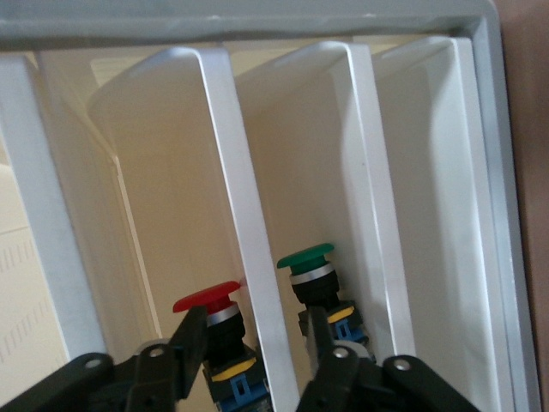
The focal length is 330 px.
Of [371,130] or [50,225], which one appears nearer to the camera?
[50,225]

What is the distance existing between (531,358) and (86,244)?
24.2 centimetres

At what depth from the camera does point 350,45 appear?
0.15 metres

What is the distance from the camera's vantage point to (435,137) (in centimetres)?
19.9

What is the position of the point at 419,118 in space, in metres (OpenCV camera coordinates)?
(0.089, -0.057, 0.206)

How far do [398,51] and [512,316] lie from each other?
0.16 m

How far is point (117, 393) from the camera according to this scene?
10.4cm

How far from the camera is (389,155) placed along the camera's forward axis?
0.24 meters

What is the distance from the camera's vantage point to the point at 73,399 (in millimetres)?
94

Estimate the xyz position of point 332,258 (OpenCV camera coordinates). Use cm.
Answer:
(3.5, 3.1, 20.9)

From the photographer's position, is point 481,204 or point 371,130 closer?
point 371,130

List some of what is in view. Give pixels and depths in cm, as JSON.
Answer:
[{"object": "drawer", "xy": [249, 222], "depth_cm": 13.2}]

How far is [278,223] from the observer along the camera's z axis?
27.6 cm

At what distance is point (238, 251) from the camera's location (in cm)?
13.7

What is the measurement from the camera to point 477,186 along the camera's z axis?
0.596ft

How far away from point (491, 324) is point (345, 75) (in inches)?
6.41

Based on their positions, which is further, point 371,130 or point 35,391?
point 371,130

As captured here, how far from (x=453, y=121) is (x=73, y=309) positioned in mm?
201
